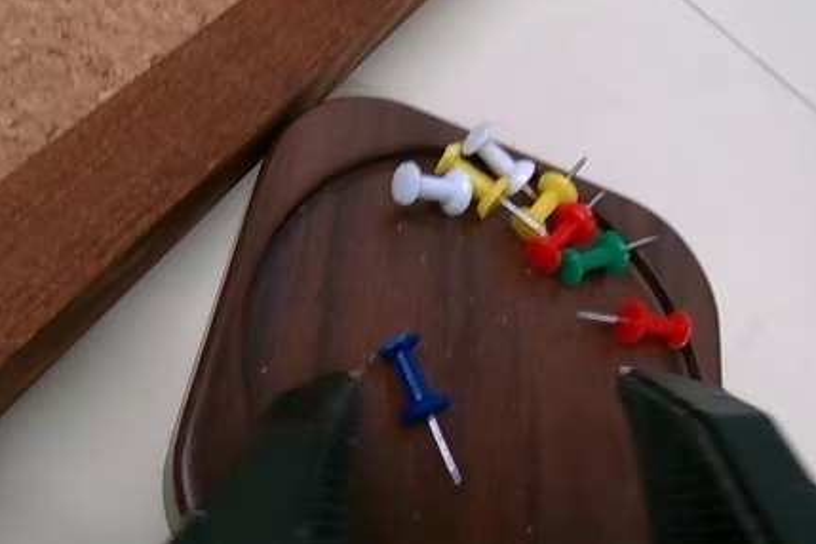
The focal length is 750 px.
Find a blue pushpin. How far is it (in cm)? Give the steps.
Position in the image: (427, 404)
Endpoints: (390, 341), (461, 482)
Apparent size = sqrt((461 - 390)^2 + (482 - 341)^2) = 158 px
Real size ≈ 2.5 cm
Distance = focal length * real size / apparent size = 750 * 2.5 / 158 = 11.9 cm
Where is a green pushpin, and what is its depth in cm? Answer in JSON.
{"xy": [607, 255], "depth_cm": 14.2}
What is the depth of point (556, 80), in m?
0.175
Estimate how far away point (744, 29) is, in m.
0.228
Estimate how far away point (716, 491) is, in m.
0.072
